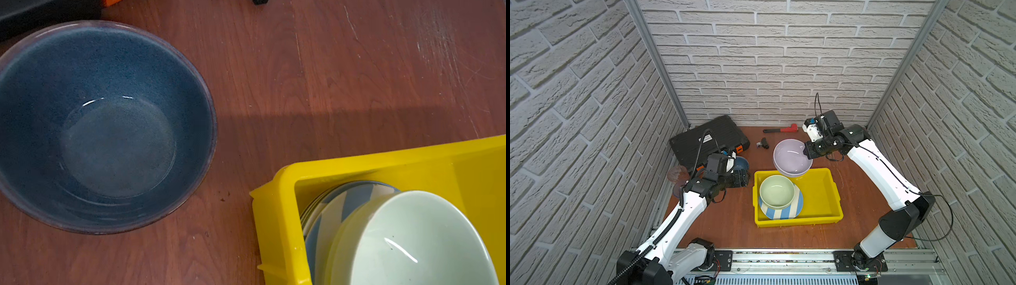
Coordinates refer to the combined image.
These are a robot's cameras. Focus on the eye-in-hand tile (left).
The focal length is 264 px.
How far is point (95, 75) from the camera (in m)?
0.222
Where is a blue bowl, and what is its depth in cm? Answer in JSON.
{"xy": [97, 127], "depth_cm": 23.1}
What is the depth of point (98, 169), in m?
0.225
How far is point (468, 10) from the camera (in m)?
0.546
